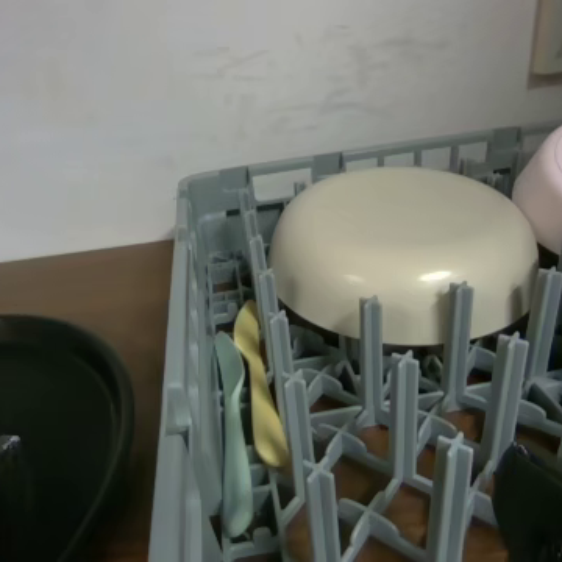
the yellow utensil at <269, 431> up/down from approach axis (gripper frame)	Down: 13 centimeters.
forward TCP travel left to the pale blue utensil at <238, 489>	12 centimeters.
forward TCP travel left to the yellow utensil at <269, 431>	16 centimeters.
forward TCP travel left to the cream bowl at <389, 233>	25 centimeters.
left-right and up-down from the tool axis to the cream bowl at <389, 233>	Right: 8 centimeters and down: 4 centimeters.
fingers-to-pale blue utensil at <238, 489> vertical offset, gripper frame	Down: 14 centimeters.
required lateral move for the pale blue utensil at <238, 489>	Left.
